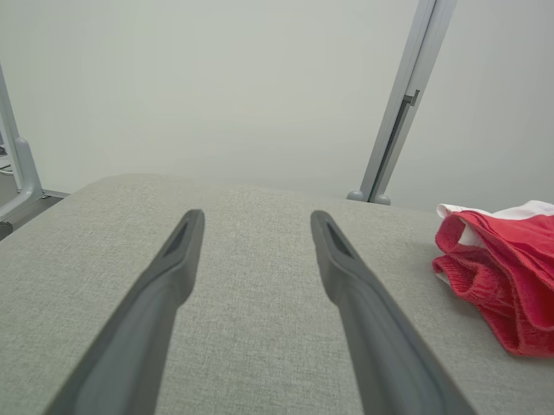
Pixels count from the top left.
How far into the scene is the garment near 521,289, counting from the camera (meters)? around 0.210 meters
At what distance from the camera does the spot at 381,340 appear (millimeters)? around 62 millimeters
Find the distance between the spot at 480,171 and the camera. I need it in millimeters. around 715 millimeters
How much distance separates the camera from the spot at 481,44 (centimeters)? around 57.8 centimeters
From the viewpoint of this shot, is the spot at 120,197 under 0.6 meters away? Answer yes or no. yes
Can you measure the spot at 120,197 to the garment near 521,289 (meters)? around 0.440 meters
